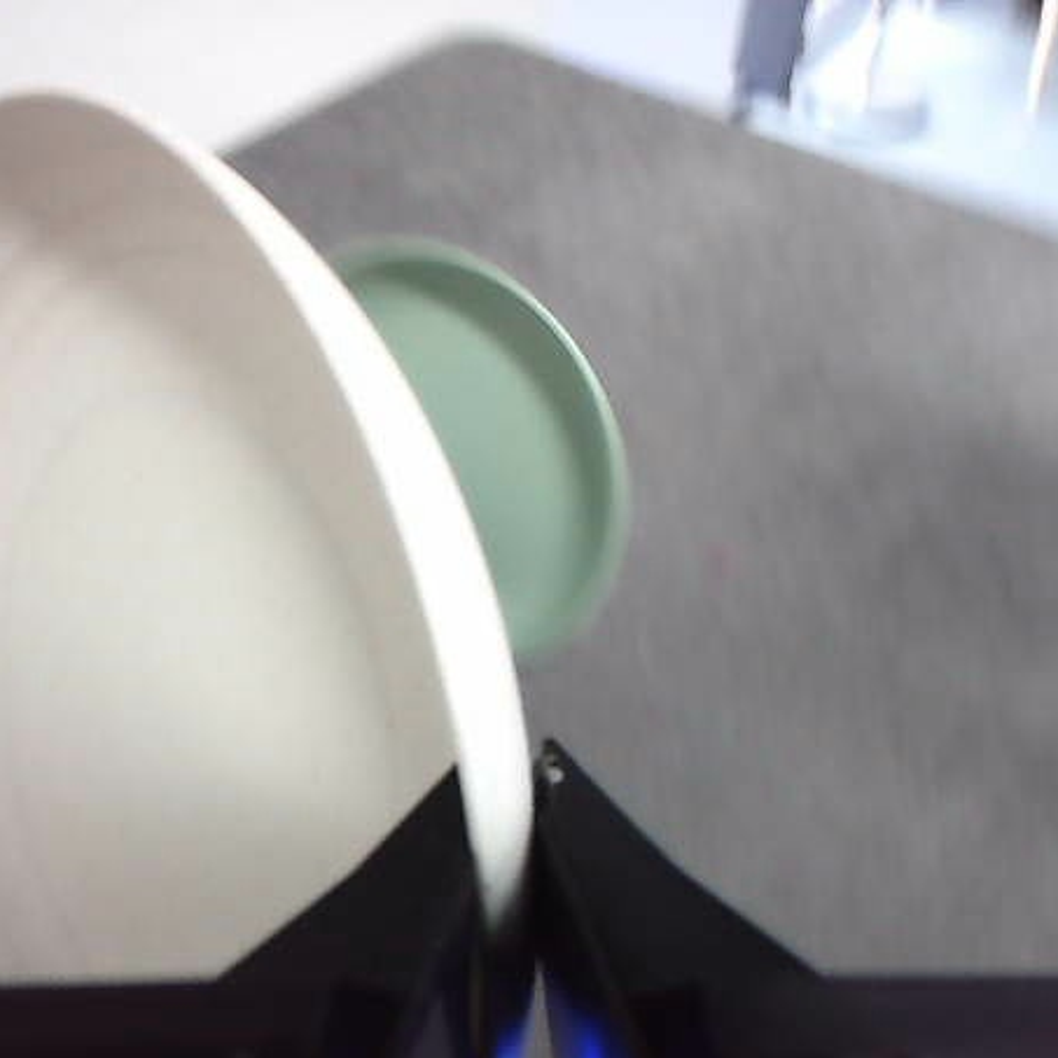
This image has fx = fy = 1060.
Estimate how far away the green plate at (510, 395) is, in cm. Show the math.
Physical size: about 16.8 cm
Edge pixels: (429, 242), (598, 607)
Apparent size = sqrt((598 - 429)^2 + (607 - 242)^2) = 402 px
Depth = focal length * physical size / apparent size = 1060 * 16.8 / 402 = 44.3 cm
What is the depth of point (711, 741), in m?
0.500
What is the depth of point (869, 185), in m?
0.828
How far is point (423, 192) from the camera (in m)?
0.814
